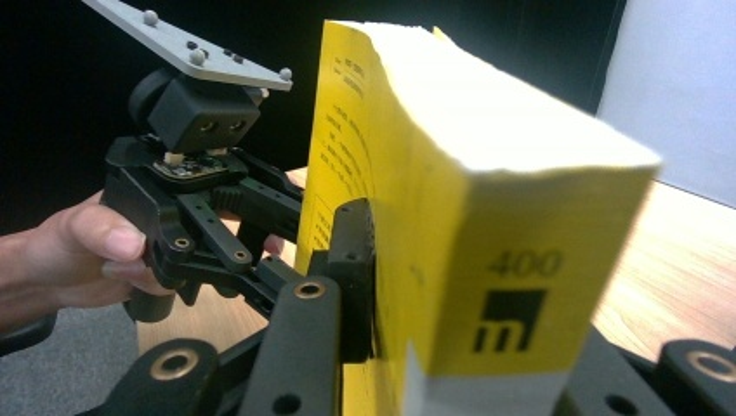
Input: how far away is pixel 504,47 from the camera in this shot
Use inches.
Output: 58.6 in.
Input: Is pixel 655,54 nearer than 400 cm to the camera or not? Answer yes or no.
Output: Yes.
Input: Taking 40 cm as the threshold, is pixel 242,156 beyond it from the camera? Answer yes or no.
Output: No.
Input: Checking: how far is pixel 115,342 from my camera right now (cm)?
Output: 117.0 cm.
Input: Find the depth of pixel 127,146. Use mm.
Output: 172 mm.
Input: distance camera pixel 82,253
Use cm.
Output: 19.4 cm.
